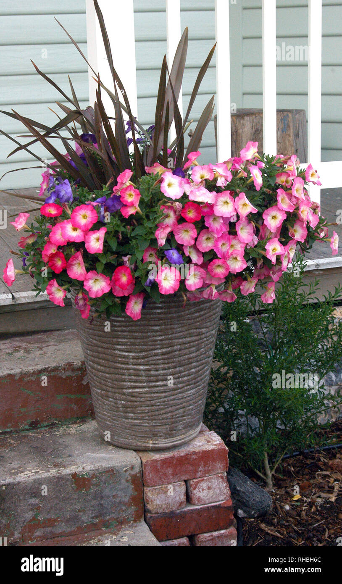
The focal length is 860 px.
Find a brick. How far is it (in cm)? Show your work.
Position in the image: (191, 521)
Edges: (149, 528), (232, 513)
Apparent size = sqrt((232 - 149)^2 + (528 - 513)^2) = 84 px
Actual size: about 19.7 cm
Distance from the camera = focal length * actual size / apparent size = 860 * 19.7 / 84 = 201.7 cm
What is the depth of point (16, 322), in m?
2.343
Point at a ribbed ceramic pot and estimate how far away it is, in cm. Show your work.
Position in the image: (151, 371)
Edges: (124, 447), (177, 295)
Apparent size = sqrt((177 - 124)^2 + (447 - 295)^2) = 161 px
Actual size: about 35.8 cm
Distance from the camera = focal length * actual size / apparent size = 860 * 35.8 / 161 = 191.2 cm
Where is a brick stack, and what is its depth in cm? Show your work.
Position in the image: (189, 493)
Edges: (183, 445), (195, 545)
Apparent size = sqrt((195 - 183)^2 + (545 - 445)^2) = 101 px
Actual size: about 23.4 cm
Distance from the camera = focal length * actual size / apparent size = 860 * 23.4 / 101 = 199.2 cm
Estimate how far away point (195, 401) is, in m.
1.981
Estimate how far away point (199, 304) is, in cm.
190.8
